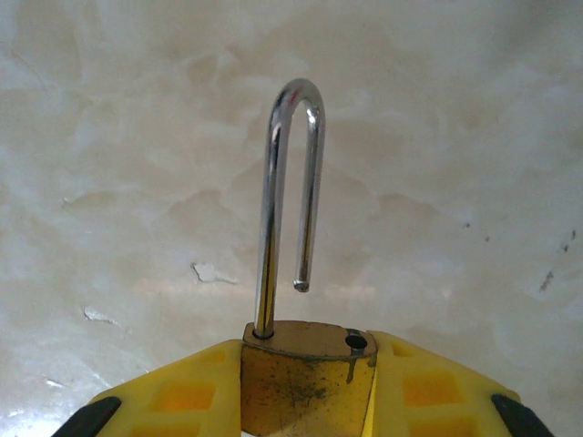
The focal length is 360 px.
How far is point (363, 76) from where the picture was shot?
10.3cm

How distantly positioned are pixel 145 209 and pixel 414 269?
0.307ft

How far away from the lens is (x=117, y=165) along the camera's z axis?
0.12 metres

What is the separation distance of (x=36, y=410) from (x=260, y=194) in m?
0.15

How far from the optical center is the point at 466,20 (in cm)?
9.6

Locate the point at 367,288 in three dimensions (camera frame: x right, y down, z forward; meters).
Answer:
(0.026, 0.023, 0.123)

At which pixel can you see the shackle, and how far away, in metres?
(270, 218), 0.079 metres

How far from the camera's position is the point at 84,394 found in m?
0.15

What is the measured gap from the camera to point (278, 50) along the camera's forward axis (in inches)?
4.04

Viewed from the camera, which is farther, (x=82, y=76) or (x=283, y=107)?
(x=82, y=76)

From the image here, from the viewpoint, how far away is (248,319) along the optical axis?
13.2cm

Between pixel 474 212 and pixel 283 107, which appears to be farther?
pixel 474 212

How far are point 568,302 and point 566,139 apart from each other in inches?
2.14

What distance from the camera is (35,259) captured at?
0.13 m

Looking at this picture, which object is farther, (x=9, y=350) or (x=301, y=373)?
(x=9, y=350)

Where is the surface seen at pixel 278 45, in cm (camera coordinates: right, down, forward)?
(-0.4, -5.1, 10.2)

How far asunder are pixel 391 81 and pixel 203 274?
8.8 cm

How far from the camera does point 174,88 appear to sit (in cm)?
10.9

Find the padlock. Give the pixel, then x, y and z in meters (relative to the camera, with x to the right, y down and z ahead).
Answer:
(305, 387), at (0.003, 0.036, 0.077)
